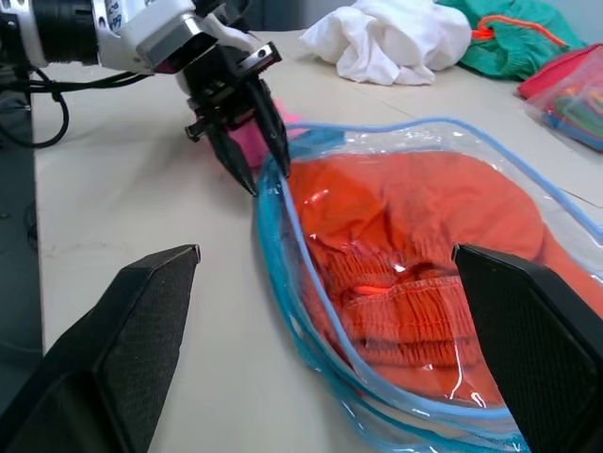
The camera is separated from the surface at (x=131, y=270) by 0.074 metres.
Along the camera's viewing axis, the surface at (x=321, y=244) is 0.229 metres out.
The range from the camera to the surface at (x=533, y=269) is 0.073 metres.
Seen from the camera, the surface at (x=509, y=241) lies at a depth of 0.232 metres.
When the surface at (x=506, y=231) and the surface at (x=220, y=115) are compared by distance to the camera, the closer is the surface at (x=506, y=231).
Measured from the camera, the surface at (x=273, y=290) is 0.223 metres away.
